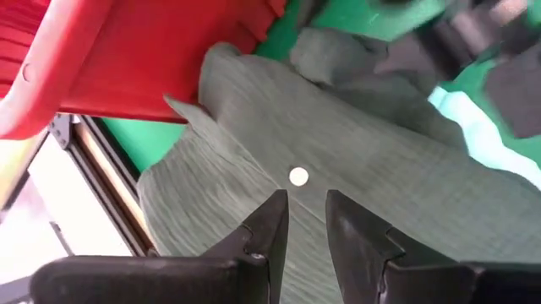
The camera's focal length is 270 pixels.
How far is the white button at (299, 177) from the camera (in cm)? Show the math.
True span ~ 1.2 cm
Endpoints: (291, 169), (305, 184)
Apparent span = sqrt((305 - 291)**2 + (184 - 169)**2) = 21 px
Depth = focal length * true span / apparent span = 270 * 1.2 / 21 = 15.4 cm
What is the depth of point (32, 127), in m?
0.147
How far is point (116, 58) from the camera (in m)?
0.173
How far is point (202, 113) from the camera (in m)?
0.186
